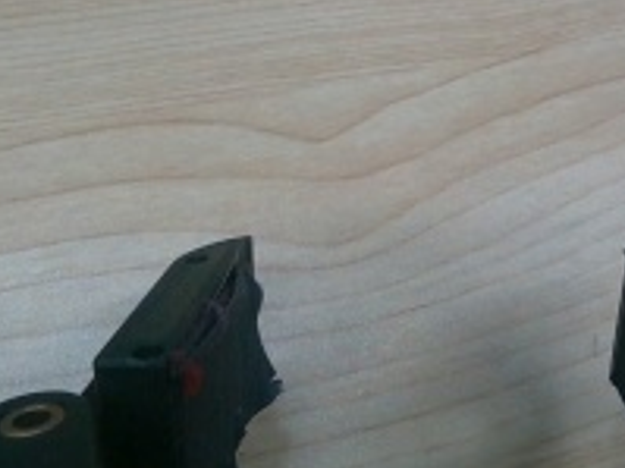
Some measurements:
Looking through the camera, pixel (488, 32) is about 0.16 m away.
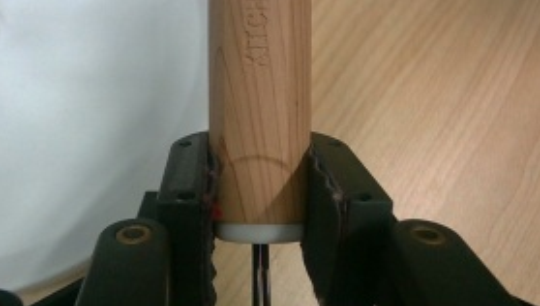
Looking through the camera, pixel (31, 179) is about 0.15 m away.
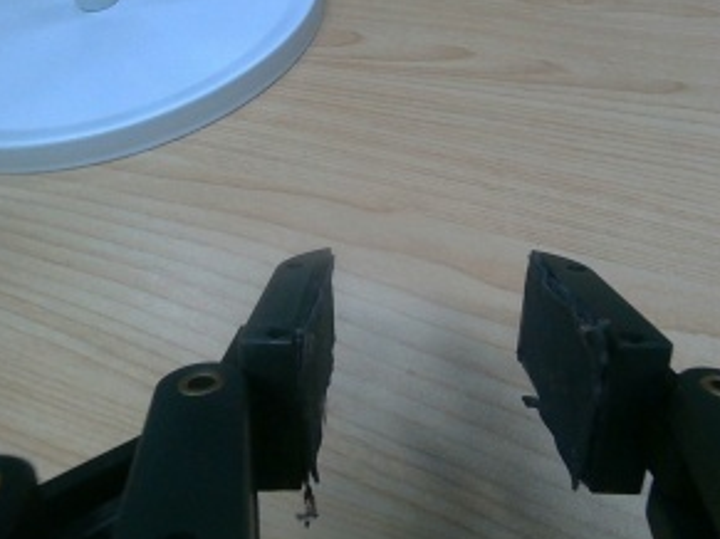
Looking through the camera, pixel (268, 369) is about 0.07 m away.
